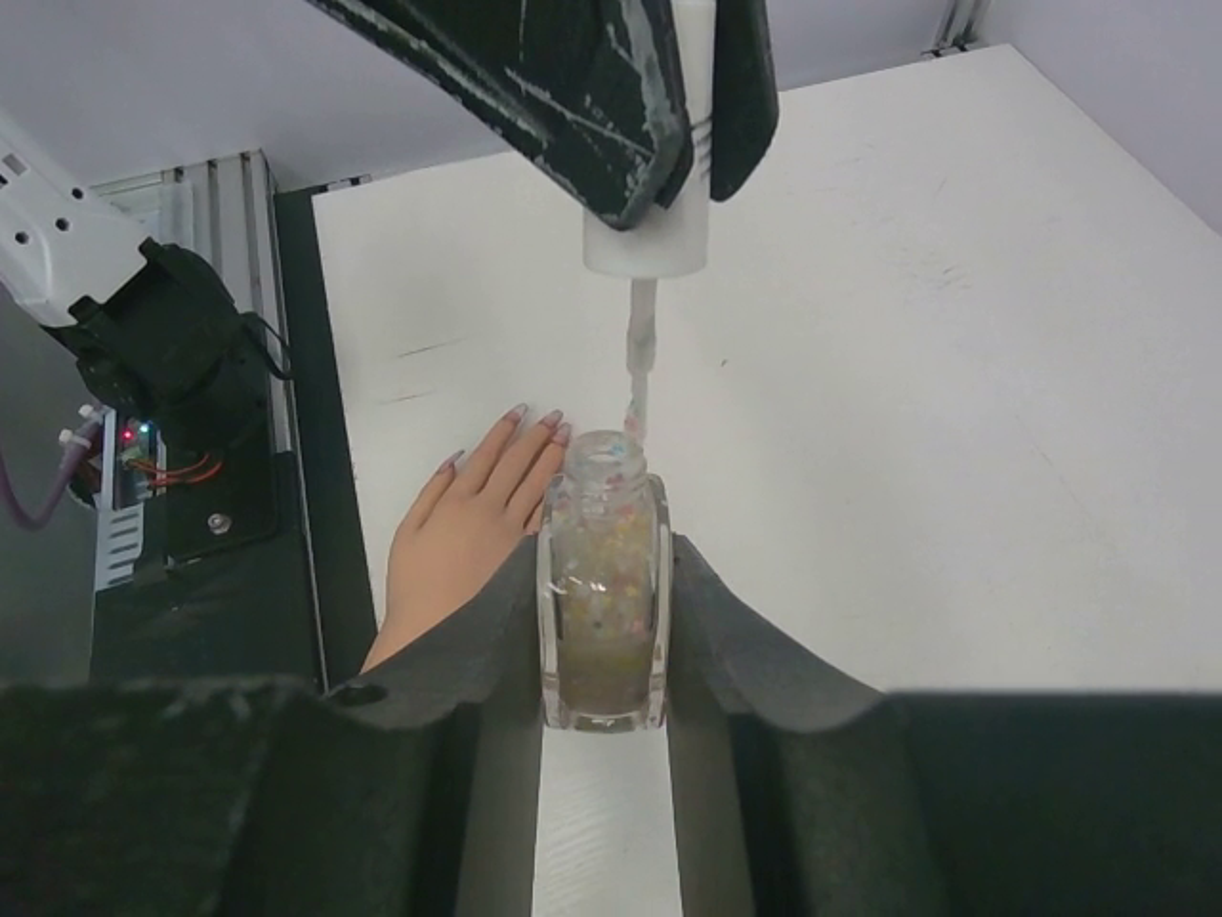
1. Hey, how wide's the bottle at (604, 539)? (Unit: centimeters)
2.0 centimeters
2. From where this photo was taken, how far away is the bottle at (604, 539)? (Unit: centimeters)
11.4 centimeters
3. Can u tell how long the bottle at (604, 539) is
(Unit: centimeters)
4.9 centimeters
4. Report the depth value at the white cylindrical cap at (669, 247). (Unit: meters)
0.088 meters
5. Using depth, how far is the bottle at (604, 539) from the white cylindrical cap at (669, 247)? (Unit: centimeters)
4.6 centimeters
